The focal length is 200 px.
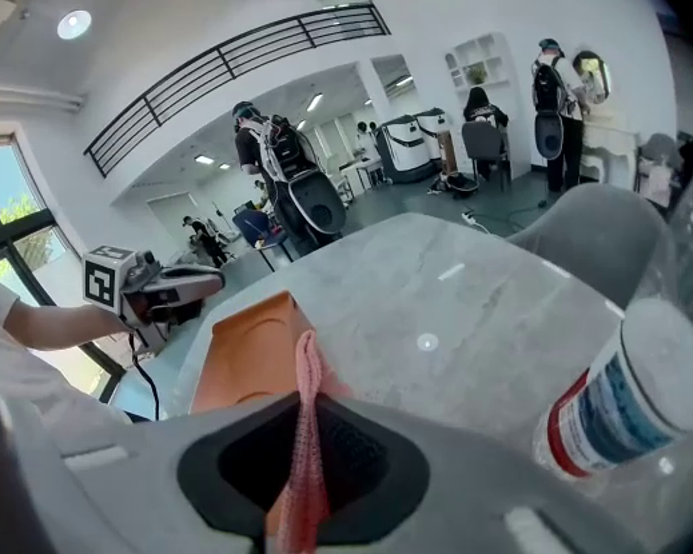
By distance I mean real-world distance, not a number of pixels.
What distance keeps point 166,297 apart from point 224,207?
16.756ft

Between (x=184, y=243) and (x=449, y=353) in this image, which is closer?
(x=449, y=353)

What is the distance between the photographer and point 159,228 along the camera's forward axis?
9.745ft

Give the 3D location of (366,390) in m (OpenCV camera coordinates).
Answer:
(0.025, 0.122, 0.201)

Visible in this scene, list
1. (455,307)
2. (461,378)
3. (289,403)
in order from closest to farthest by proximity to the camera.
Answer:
1. (289,403)
2. (461,378)
3. (455,307)

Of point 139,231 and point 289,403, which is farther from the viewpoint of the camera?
point 139,231

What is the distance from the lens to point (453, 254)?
33.7cm

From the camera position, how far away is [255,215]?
2.003 m

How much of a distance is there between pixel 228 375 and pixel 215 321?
0.325 meters

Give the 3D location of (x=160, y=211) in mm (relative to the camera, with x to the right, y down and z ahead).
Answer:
(-3788, -1483, 3080)

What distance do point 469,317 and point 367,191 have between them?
13.101 ft

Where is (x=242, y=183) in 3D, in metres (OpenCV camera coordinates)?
(-2.418, -2.310, 4.245)

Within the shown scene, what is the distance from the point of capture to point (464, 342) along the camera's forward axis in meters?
0.209

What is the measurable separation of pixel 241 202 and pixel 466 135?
15.027ft

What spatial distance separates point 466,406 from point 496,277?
18.8 centimetres

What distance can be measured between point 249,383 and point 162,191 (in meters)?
5.254

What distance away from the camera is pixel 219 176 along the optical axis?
3.948 metres

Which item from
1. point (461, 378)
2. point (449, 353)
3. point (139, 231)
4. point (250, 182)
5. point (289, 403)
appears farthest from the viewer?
point (250, 182)

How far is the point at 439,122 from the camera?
2829mm

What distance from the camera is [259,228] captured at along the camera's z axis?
2.003 metres

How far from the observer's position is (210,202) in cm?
399.8

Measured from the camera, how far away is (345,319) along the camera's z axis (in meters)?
0.300

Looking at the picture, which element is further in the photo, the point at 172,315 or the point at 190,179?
the point at 190,179
